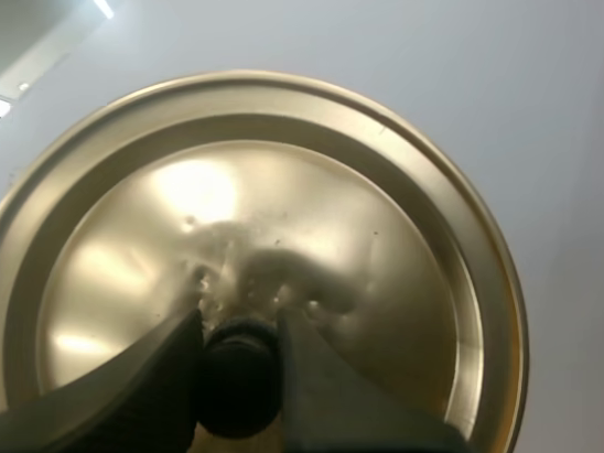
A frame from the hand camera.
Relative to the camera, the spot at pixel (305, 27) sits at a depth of 15.7 in.
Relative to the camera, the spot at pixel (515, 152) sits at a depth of 18.2 in.
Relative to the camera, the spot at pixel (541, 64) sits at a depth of 18.0 in.
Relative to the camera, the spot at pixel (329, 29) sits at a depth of 15.9 in.
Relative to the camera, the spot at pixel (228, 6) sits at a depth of 15.0 in.
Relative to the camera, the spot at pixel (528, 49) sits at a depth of 17.8 in.
